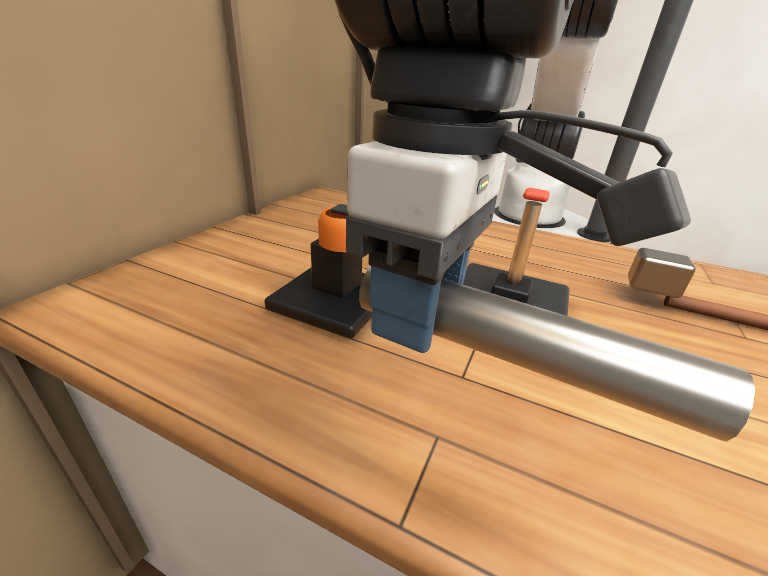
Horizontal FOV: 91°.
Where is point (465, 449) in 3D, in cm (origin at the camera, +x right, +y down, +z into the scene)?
(7.5, 14.8, 34.5)

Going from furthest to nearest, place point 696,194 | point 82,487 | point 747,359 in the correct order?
point 696,194
point 82,487
point 747,359

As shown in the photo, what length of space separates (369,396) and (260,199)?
2.078 feet

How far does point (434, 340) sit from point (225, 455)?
266mm

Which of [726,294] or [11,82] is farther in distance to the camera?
[726,294]

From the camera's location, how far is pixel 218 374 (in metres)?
0.409

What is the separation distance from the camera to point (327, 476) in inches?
12.38

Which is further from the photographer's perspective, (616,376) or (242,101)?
(242,101)

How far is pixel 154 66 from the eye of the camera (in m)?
0.582

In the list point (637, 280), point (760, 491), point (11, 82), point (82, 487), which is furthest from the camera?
point (82, 487)

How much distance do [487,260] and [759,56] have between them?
187.0cm

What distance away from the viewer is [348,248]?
195mm

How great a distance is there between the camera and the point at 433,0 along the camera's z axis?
14.2cm

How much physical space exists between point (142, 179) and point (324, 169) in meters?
0.538

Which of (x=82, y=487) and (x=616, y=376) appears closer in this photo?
(x=616, y=376)

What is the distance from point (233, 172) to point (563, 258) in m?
0.684

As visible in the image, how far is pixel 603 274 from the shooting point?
674 mm

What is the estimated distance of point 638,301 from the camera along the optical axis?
597mm

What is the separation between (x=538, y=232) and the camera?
0.840 m

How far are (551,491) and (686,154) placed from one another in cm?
215.2

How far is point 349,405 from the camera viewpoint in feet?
1.252

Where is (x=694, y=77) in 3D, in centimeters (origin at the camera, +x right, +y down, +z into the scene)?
(138.9, -94.1, 168.2)

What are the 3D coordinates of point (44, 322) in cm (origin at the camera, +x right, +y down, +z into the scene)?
(-42.3, 4.3, 46.9)
